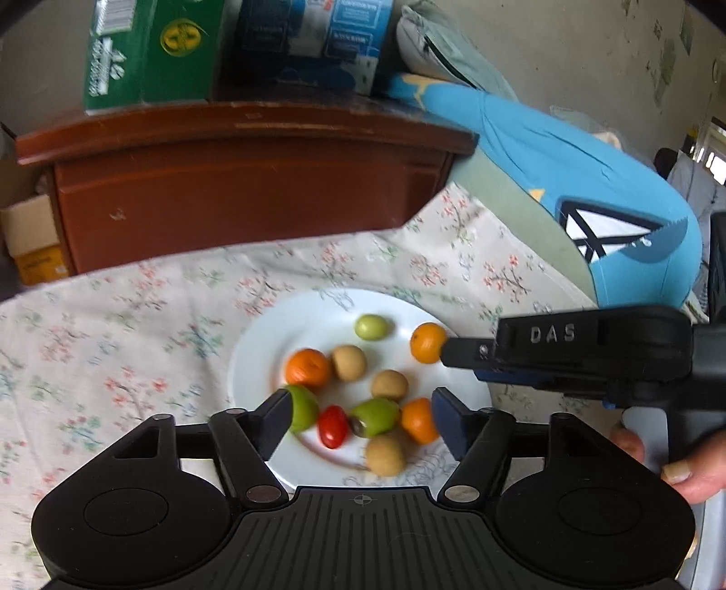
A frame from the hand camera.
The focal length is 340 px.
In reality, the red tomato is 21 millimeters wide.
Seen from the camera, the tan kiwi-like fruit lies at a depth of 199 millimeters.
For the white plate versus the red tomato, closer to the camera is the red tomato.
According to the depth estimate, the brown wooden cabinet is 297 millimeters from the camera.
